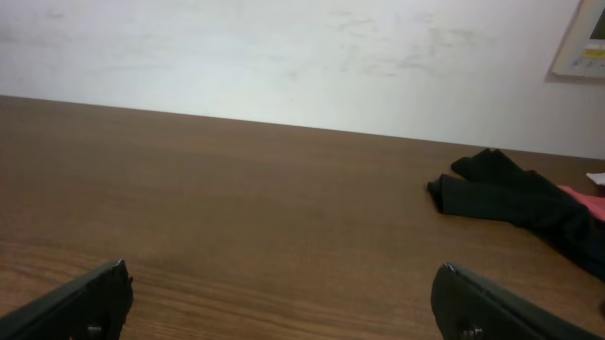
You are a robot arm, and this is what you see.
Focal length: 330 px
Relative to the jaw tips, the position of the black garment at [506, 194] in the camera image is higher.
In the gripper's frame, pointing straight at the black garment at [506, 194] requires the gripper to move down.
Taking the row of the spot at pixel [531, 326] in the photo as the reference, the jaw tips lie above it.
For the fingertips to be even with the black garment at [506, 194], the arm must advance 28.5 cm.
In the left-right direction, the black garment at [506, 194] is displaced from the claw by 28.4 cm to the right.
